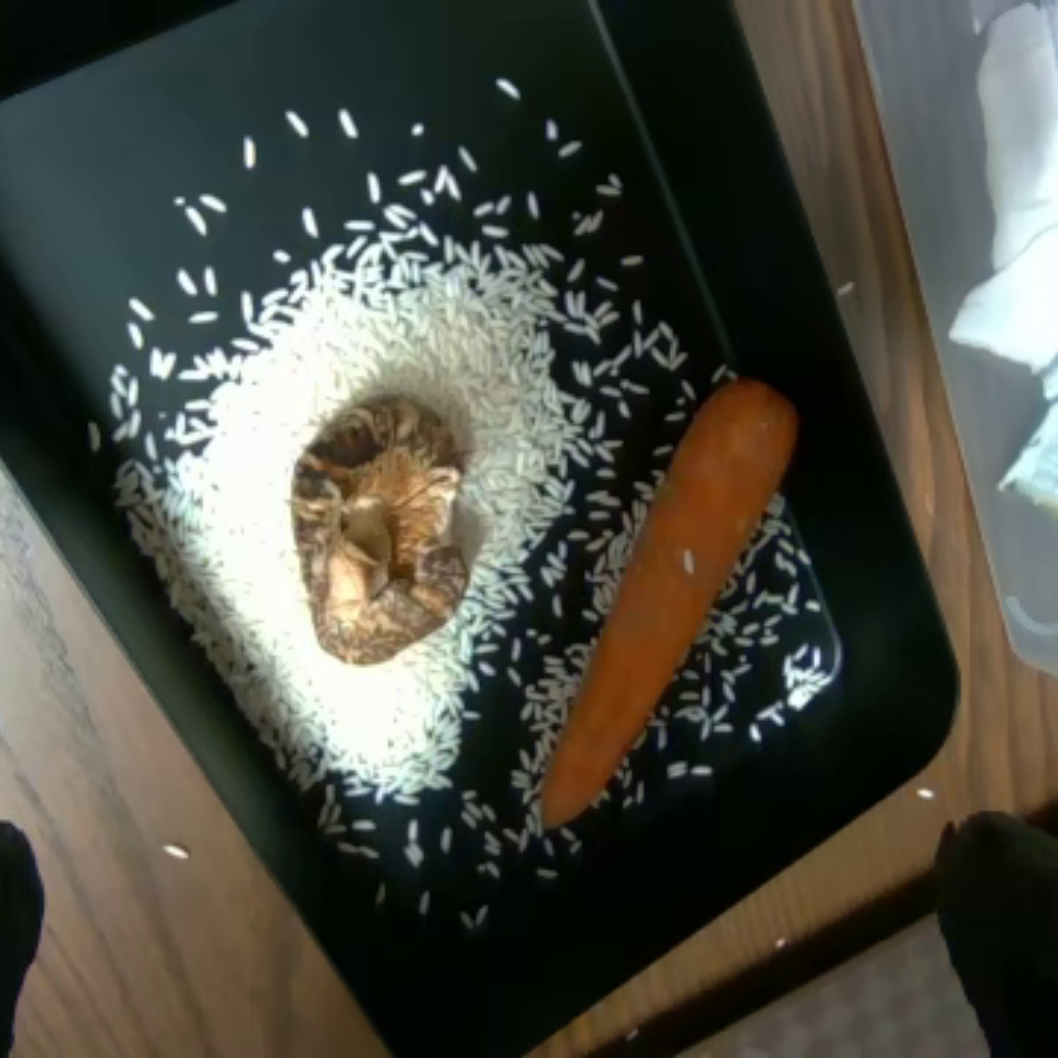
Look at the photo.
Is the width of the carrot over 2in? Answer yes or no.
No

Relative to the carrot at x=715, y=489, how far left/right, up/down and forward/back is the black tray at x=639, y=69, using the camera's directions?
0.8in left, 4.3in up, 0.2in back

